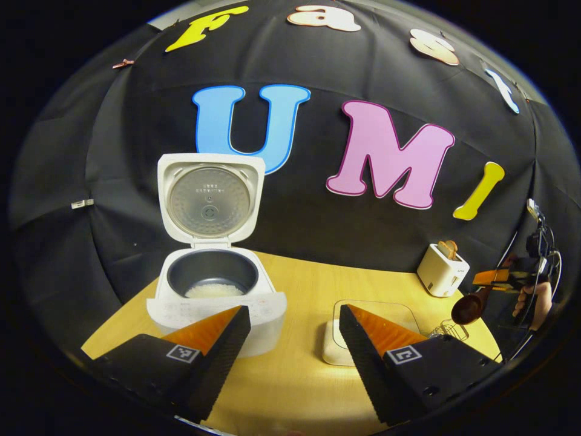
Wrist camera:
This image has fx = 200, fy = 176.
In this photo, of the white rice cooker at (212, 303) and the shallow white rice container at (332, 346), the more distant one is the shallow white rice container.
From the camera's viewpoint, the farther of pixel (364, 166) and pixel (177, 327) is pixel (364, 166).
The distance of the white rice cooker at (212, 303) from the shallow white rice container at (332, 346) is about 26 cm.
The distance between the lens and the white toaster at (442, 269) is 52 cm.
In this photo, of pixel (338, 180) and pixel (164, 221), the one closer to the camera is pixel (164, 221).
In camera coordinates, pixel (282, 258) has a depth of 74 cm.
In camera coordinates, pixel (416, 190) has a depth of 49 cm.
